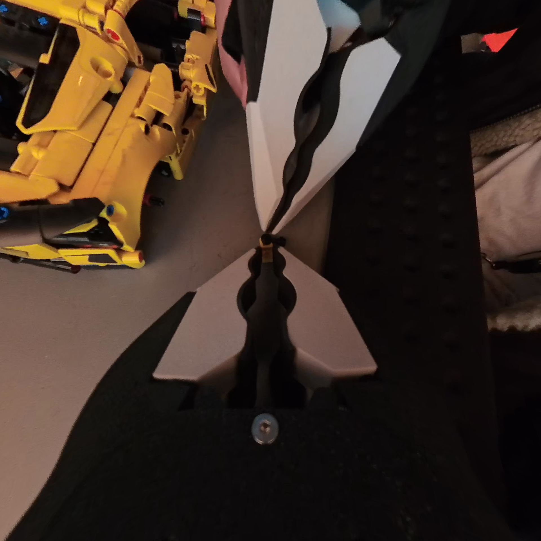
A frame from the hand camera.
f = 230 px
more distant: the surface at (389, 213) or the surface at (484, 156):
the surface at (484, 156)
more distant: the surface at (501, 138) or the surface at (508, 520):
the surface at (501, 138)
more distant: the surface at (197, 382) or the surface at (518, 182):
the surface at (518, 182)
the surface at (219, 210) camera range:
15.9 cm
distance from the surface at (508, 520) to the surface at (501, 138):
29.2 cm
